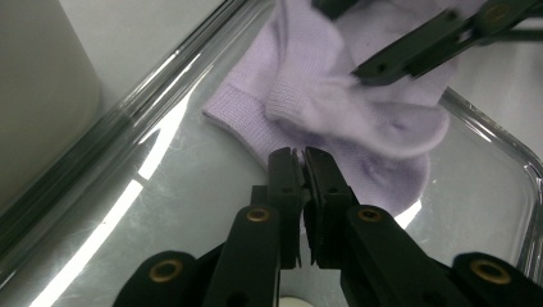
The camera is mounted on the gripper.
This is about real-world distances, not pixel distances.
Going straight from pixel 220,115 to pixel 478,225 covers 13.9 centimetres.
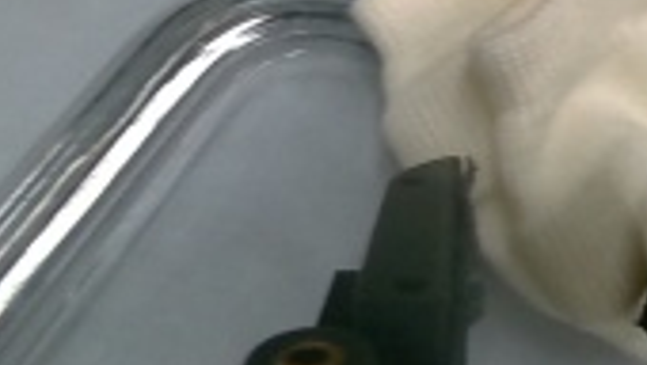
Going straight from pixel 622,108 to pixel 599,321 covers 2.7 centimetres.
